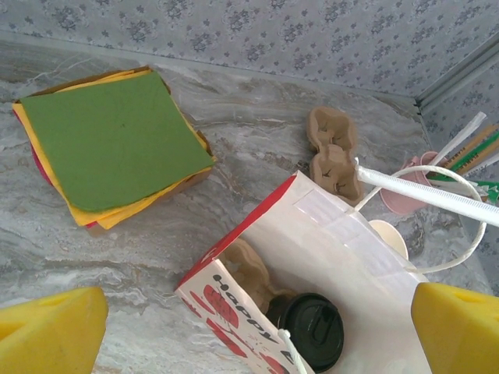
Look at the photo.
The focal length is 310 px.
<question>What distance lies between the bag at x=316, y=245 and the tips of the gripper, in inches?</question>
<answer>Measured at the fingertips, my distance to the bag at x=316, y=245 is 10.5 inches.</answer>
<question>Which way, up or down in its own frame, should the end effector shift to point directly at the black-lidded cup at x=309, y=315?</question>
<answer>In the gripper's frame, the vertical direction toward the black-lidded cup at x=309, y=315 is down.</answer>
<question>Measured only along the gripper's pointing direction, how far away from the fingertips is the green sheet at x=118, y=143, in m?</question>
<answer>Along the gripper's pointing direction, the green sheet at x=118, y=143 lies ahead of the fingertips by 0.351 metres.</answer>
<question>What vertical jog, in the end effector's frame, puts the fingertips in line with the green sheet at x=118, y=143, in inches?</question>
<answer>The up/down move of the end effector in its own frame that lines it up with the green sheet at x=118, y=143 is 2.4 inches down.</answer>
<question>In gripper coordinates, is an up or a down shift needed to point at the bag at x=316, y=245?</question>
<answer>In the tool frame, the vertical direction toward the bag at x=316, y=245 is down.</answer>
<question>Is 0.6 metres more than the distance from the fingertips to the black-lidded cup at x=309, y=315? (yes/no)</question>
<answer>Yes.</answer>
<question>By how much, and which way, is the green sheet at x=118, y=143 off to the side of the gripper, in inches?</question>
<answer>The lateral shift required before the jaws line up with the green sheet at x=118, y=143 is 7.8 inches left.</answer>
